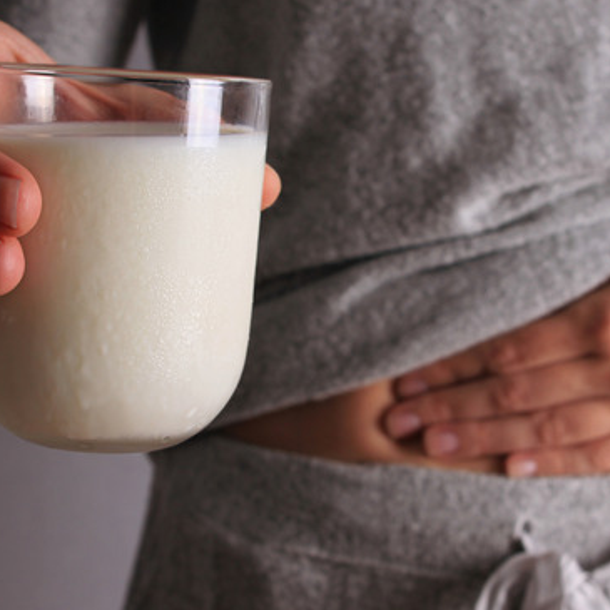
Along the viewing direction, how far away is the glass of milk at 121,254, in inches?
14.8 in
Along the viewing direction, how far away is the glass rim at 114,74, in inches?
14.4 in
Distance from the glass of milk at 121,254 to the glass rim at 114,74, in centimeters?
4.7 cm
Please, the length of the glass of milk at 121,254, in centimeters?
10.0 cm
